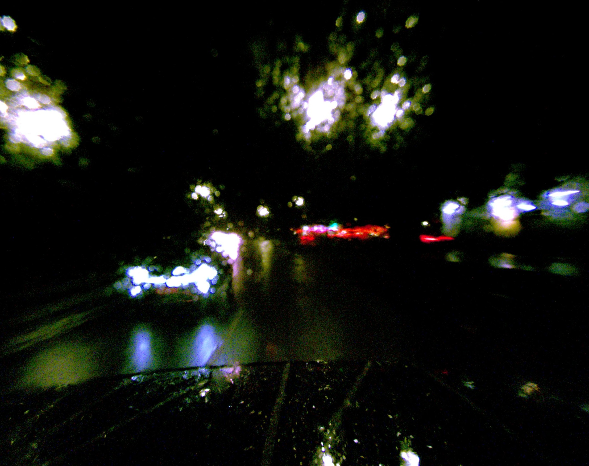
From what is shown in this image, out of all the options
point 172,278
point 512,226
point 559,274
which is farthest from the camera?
point 512,226

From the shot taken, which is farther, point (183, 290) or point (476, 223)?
point (476, 223)

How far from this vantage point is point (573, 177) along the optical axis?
12.9 metres

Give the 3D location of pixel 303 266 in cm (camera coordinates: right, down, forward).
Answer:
(46, 181, 1289)

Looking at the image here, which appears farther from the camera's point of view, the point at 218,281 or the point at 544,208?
the point at 544,208

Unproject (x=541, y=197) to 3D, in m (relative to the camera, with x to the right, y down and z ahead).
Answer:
(26.87, -3.88, 27.28)

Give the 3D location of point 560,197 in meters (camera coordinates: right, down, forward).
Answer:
(27.50, -3.64, 25.98)

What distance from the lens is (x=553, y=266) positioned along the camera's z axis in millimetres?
10277

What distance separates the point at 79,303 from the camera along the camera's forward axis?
22.5 ft

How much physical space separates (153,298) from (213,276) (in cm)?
136

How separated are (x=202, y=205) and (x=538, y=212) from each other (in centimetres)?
3956

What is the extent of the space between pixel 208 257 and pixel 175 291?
210 cm

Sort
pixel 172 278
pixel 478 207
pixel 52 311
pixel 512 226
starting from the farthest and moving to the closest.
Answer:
pixel 478 207, pixel 512 226, pixel 52 311, pixel 172 278

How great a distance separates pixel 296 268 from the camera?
1213 centimetres

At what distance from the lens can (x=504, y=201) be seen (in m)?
30.7

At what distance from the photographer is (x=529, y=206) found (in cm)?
2861

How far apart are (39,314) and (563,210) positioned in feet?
129

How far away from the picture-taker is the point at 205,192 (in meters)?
37.5

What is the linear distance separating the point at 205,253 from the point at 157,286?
216 cm

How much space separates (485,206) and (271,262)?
33062 mm

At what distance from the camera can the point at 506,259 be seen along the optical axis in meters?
13.0

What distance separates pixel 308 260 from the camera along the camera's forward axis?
1583 centimetres

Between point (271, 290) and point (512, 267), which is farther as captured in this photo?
point (512, 267)
